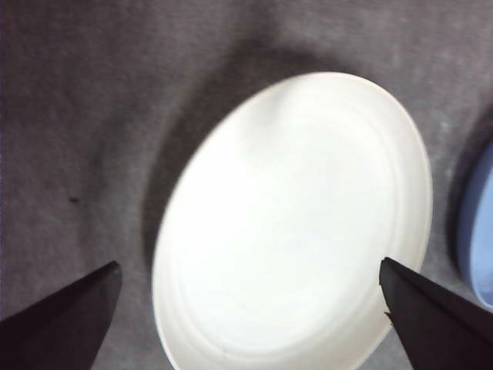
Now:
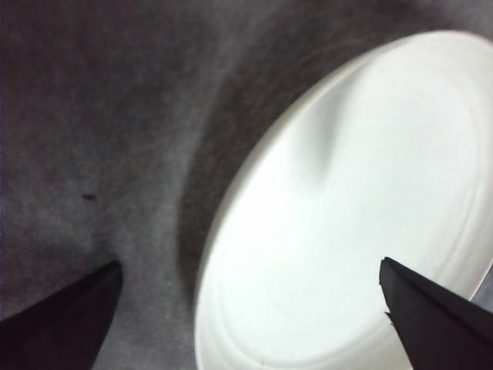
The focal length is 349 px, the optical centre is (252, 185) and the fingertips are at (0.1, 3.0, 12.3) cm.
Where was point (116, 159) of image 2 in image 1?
[93, 171]
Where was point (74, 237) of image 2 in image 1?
[63, 231]
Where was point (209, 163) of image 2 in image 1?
[164, 175]
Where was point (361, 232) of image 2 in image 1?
[300, 232]
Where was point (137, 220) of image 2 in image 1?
[110, 219]
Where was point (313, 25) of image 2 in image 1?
[234, 74]
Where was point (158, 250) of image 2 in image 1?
[127, 243]
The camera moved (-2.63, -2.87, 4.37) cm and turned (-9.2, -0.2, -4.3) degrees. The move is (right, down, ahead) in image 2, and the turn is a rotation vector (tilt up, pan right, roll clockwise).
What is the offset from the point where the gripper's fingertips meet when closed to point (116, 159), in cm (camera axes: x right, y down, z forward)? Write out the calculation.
In image 1: (93, 171)
Lens distortion: small
Corrected for the turn = (93, 171) rotated by (9.2, 0.2, 4.3) degrees = (95, 102)
Shift in y = 102 - 159 = -57 px
Pixels from centre = 102 - 185 = -83 px
Depth = (focal length * move down - pixels from centre * move ahead) / shift = (349 * (-2.87) - (-83) * 4.37) / (-57) = (-1001.63 - (-362.71)) / (-57) = -638.92 / (-57) = 11.2 cm
Right of the camera = (x - centre x) * depth / focal length = (116 - 252) * 11.2 / 349 = -4.4 cm
Down from the camera = (y - centre y) * depth / focal length = (159 - 185) * 11.2 / 349 = -0.8 cm
From the fingertips = (right, down, depth) - fingertips = (-4.4, -0.8, 11.2) - (0.1, 3.0, 12.3) = (-4.5, -3.8, -1.1) cm
If I closed now, would that point be between the fingertips? no
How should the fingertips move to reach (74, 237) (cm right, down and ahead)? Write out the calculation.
In image 1: (63, 231)
Lens distortion: small
Corrected for the turn = (63, 231) rotated by (9.2, 0.2, 4.3) degrees = (65, 161)
Shift in y = 161 - 237 = -76 px
Pixels from centre = 161 - 185 = -24 px
Depth = (focal length * move down - pixels from centre * move ahead) / shift = (349 * (-2.87) - (-24) * 4.37) / (-76) = (-1001.63 - (-104.88)) / (-76) = -896.75 / (-76) = 11.8 cm
Right of the camera = (x - centre x) * depth / focal length = (74 - 252) * 11.8 / 349 = -6.0 cm
Down from the camera = (y - centre y) * depth / focal length = (237 - 185) * 11.8 / 349 = 1.8 cm
From the fingertips = (right, down, depth) - fingertips = (-6.0, 1.8, 11.8) - (0.1, 3.0, 12.3) = (-6.1, -1.2, -0.5) cm
If I closed now, would that point be between the fingertips? no
